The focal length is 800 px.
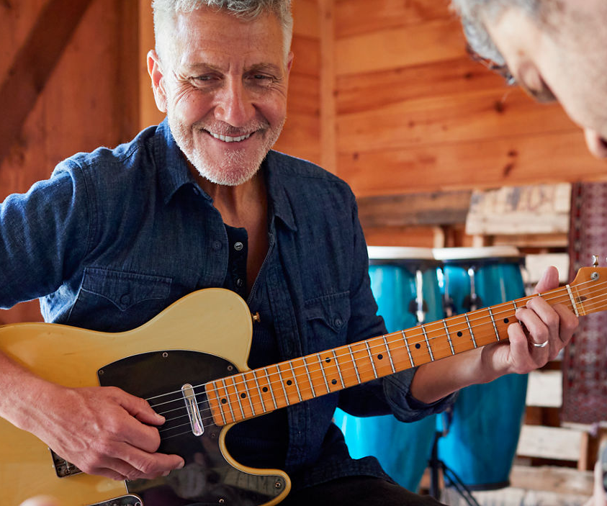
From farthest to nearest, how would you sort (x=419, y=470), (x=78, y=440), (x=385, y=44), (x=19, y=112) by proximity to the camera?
1. (x=385, y=44)
2. (x=19, y=112)
3. (x=419, y=470)
4. (x=78, y=440)

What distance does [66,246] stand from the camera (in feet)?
4.40

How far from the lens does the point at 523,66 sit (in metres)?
0.71

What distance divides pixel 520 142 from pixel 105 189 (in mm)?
2287

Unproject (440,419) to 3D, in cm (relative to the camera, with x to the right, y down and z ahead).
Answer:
(43, 53, 249)

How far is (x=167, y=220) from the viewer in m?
1.42

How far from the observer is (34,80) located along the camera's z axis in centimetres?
304

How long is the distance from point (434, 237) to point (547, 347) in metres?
2.13

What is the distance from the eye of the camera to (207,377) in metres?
1.31

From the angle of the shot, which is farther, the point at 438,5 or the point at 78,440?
the point at 438,5

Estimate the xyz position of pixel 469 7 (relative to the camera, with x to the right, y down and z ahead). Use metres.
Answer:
(0.15, -0.23, 0.73)

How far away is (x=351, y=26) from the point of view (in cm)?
375

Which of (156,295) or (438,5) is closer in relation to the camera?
(156,295)

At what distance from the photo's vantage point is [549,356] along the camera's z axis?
1.32 meters

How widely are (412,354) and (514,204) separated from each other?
1921 millimetres

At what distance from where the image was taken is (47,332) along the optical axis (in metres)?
1.31

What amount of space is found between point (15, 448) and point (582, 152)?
2516 millimetres

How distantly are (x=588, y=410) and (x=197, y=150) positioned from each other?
206 cm

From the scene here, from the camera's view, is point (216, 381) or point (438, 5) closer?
point (216, 381)

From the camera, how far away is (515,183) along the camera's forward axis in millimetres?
3274

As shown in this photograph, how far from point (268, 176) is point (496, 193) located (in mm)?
1839

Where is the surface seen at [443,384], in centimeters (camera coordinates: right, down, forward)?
(25, 23, 139)

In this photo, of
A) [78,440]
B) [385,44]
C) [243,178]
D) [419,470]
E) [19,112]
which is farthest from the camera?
[385,44]
